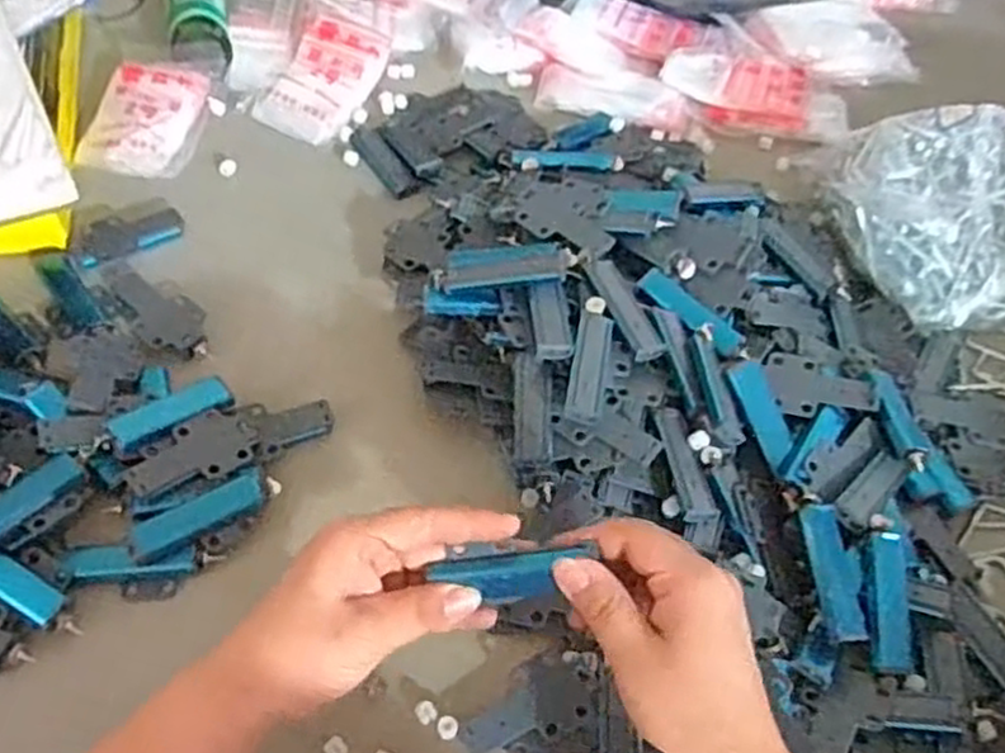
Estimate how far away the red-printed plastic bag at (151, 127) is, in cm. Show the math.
Opposite edges: (88, 125), (204, 125)
True size ≈ 9.0 cm
Apparent size = 204 - 88 = 116 px
Focal length ≈ 890 px
Distance = focal length * true size / apparent size = 890 * 9.0 / 116 = 69.1 cm
